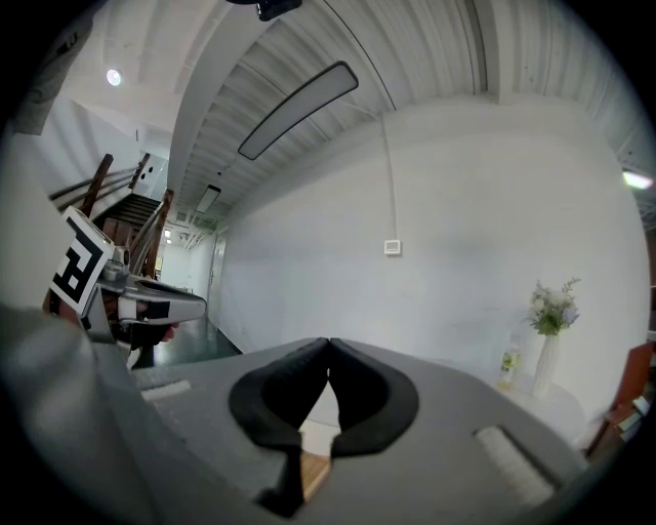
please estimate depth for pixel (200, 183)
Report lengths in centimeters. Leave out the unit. 212.5
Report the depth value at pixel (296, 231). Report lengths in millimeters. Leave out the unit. 1431
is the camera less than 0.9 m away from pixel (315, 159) no
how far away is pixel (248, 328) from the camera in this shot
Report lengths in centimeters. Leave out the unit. 174.0
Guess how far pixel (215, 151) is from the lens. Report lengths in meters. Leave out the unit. 1.501
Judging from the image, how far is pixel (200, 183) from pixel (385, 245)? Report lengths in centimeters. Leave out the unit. 321.1
